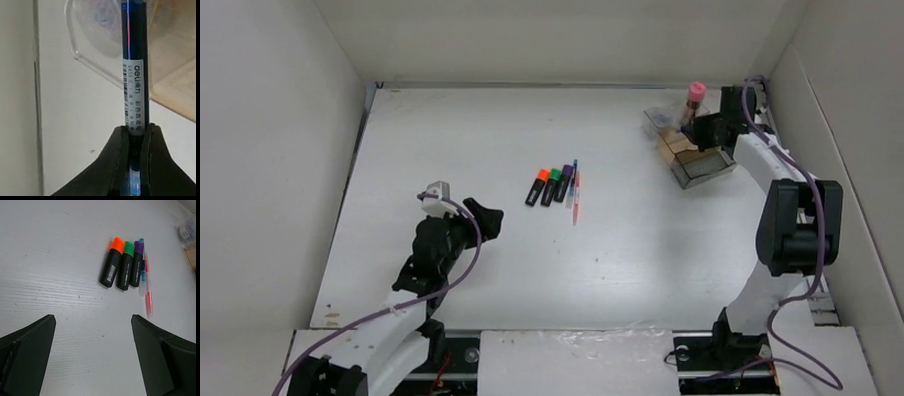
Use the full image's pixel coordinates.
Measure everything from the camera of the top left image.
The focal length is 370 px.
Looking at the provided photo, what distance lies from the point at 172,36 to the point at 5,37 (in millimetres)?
277

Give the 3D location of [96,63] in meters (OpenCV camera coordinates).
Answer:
(-0.001, -0.023, 0.252)

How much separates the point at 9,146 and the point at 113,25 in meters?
0.470

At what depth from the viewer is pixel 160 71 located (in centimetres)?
22.2

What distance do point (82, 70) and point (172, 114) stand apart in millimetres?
133

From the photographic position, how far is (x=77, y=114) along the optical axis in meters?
0.495

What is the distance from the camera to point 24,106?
60.0cm

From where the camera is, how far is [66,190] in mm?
86

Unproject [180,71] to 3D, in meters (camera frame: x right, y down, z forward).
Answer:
(0.051, -0.016, 0.226)

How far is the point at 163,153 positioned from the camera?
0.109 m

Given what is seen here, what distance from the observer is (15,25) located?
46.1cm

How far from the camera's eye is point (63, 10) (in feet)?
1.276

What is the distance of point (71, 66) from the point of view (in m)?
0.437

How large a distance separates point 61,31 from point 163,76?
0.710 feet

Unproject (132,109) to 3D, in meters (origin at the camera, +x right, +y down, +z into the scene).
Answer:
(0.012, 0.004, 0.127)

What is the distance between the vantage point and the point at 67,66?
0.444m
